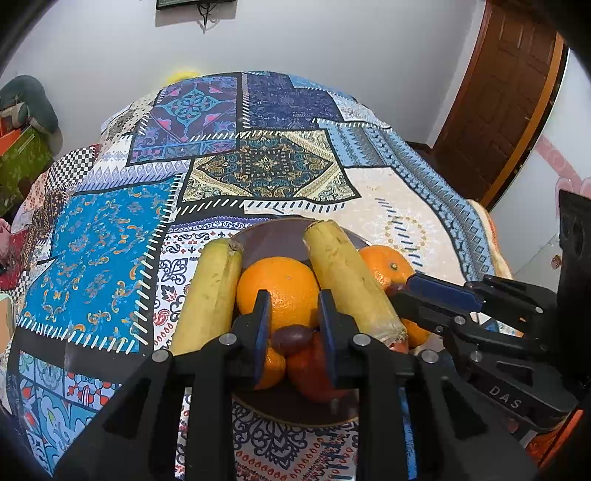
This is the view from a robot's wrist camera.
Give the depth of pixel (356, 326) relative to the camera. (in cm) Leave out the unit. 9.1
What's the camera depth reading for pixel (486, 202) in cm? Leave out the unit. 93.7
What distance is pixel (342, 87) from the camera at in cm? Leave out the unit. 124.4
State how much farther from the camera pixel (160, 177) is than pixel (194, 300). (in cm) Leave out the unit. 17.5
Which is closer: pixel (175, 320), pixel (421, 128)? pixel (175, 320)
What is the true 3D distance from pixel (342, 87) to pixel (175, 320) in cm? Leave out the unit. 157.6
